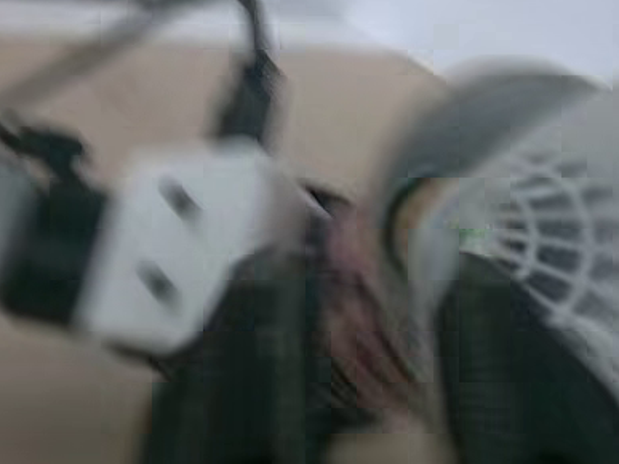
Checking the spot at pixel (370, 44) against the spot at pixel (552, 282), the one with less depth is the spot at pixel (552, 282).
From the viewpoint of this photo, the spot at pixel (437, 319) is 8.5 centimeters away.
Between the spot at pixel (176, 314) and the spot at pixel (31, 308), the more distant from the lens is the spot at pixel (31, 308).
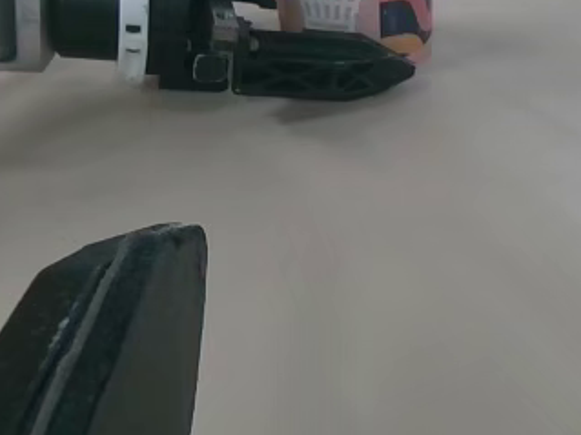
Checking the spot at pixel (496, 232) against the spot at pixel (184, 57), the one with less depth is the spot at pixel (496, 232).
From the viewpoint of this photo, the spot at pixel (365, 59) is 27.9 centimeters away.
